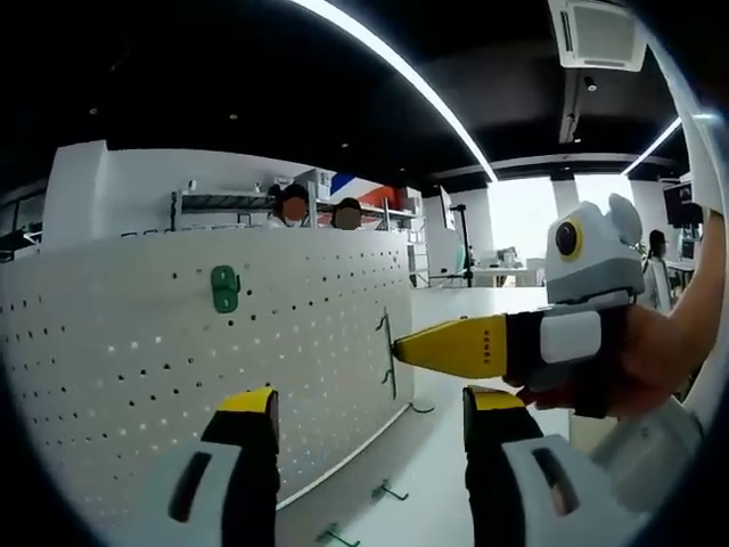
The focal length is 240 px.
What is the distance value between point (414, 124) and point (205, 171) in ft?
9.115

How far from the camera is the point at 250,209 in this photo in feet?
8.494

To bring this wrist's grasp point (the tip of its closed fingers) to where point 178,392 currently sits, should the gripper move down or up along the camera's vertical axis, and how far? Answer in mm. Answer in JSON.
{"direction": "down", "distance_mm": 53}

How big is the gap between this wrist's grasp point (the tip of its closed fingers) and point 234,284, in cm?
15.6

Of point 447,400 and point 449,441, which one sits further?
point 447,400

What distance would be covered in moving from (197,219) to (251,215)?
73.1 cm

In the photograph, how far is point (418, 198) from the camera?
4703mm

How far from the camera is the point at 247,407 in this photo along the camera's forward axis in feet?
0.260

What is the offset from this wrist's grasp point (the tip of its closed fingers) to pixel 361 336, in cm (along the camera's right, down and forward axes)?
(-0.8, 3.7, 23.3)

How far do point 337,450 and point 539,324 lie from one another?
36.0 centimetres

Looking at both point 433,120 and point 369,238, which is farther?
point 433,120

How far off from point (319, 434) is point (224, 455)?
11.39 inches

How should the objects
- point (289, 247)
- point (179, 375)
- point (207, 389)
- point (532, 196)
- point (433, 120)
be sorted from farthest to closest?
1. point (532, 196)
2. point (433, 120)
3. point (289, 247)
4. point (207, 389)
5. point (179, 375)

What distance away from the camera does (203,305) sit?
0.592ft

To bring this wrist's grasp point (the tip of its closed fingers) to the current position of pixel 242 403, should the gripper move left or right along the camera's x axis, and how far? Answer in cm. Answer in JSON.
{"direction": "left", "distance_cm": 5.0}

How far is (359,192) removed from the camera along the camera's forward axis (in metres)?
4.209

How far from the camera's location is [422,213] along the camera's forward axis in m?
4.673

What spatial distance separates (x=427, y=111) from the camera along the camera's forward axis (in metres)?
2.543

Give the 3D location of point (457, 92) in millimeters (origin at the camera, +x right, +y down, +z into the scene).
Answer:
(1093, -2285, 2160)

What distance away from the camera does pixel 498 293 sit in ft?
5.078

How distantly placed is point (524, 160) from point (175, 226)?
18.542ft

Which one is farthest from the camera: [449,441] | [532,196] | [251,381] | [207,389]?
[532,196]

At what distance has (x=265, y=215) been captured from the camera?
2.856 m

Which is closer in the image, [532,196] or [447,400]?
[447,400]

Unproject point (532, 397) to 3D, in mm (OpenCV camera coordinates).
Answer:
(106, 77, 116)

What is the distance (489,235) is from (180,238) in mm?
5530

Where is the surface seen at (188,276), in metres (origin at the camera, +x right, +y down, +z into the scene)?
(-0.159, -0.002, 0.169)
